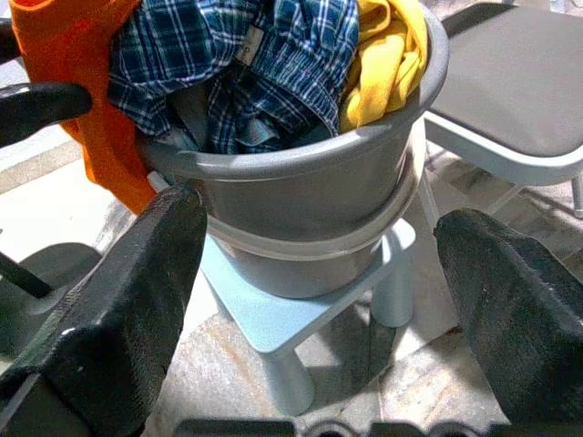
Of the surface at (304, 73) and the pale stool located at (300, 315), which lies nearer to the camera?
The surface at (304, 73).
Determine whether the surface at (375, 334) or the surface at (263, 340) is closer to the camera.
The surface at (263, 340).
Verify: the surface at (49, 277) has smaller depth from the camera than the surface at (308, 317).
No.
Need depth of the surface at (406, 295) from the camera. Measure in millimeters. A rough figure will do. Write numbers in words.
Six hundred sixty-six millimetres.
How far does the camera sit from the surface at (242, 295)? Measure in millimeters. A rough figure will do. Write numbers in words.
Five hundred sixty-two millimetres.
